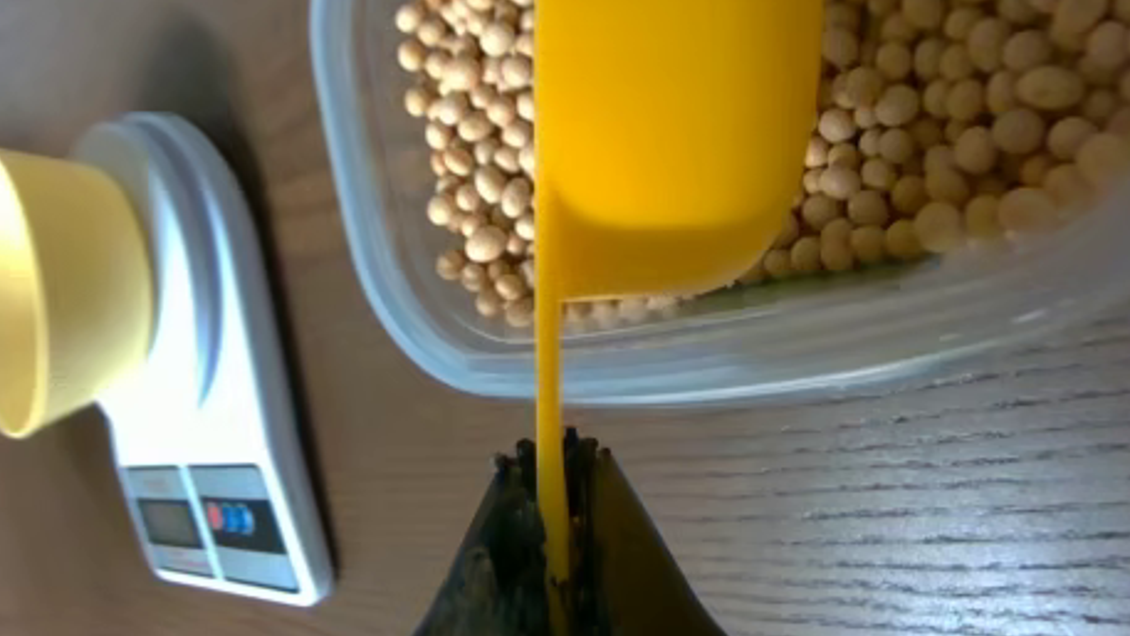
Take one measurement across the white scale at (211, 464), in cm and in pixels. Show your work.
Real size ≈ 21.7 cm
Edge pixels: (132, 115), (240, 595)
Size in the image = √((240 - 132)² + (595 - 115)²) = 492 px
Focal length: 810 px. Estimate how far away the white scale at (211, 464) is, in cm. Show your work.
Depth = focal length · real size / size in the image = 810 · 21.7 / 492 = 35.7 cm
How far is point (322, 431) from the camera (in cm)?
32.5
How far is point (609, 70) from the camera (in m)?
0.087
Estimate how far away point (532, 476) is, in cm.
8.5
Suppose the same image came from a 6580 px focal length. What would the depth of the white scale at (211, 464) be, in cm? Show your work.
Depth = focal length · real size / size in the image = 6580 · 21.7 / 492 = 290.2 cm
